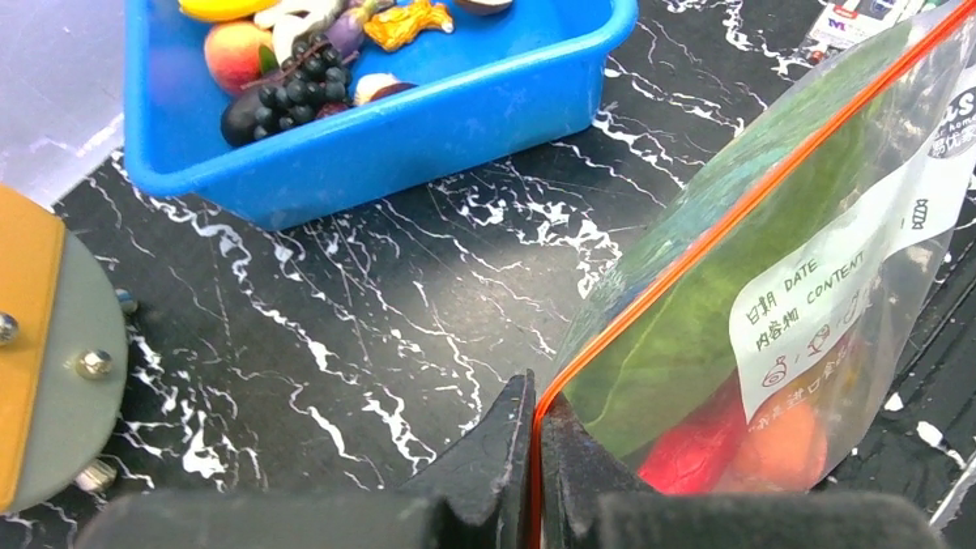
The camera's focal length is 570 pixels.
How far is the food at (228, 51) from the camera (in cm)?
51.7
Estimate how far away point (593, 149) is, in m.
0.506
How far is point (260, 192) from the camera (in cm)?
44.5
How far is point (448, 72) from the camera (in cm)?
55.7
